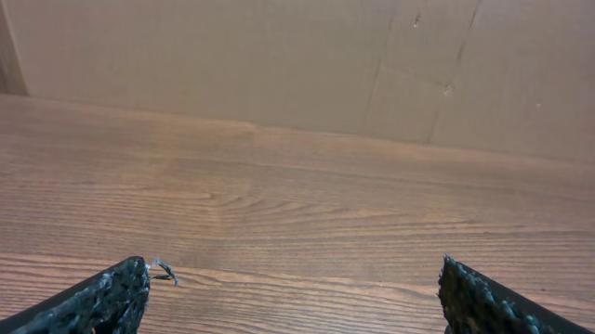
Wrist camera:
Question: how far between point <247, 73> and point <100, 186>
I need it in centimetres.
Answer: 32.0 cm

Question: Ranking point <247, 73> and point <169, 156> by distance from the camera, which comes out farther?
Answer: point <247, 73>

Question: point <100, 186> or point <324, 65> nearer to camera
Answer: point <100, 186>

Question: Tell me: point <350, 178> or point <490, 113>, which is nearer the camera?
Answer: point <350, 178>

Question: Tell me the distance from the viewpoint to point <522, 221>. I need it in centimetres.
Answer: 43.3 cm

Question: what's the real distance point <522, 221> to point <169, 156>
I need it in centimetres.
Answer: 53.1 cm

